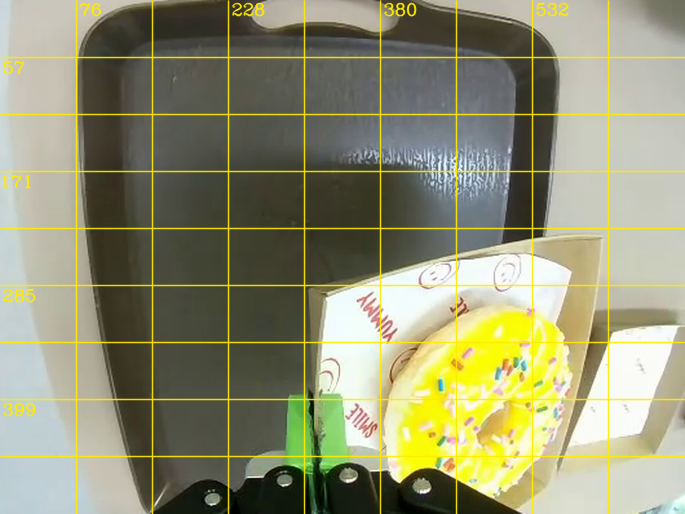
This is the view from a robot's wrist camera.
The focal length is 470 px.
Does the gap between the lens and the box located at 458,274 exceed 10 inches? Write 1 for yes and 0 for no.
0

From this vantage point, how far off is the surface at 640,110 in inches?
roughly 11.6 inches

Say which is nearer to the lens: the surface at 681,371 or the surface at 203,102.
the surface at 203,102

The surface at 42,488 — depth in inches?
roughly 51.8 inches

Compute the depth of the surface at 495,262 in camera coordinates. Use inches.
roughly 6.2 inches

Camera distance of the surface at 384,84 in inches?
roughly 10.8 inches

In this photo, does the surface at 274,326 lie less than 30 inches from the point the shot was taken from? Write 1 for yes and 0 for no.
1

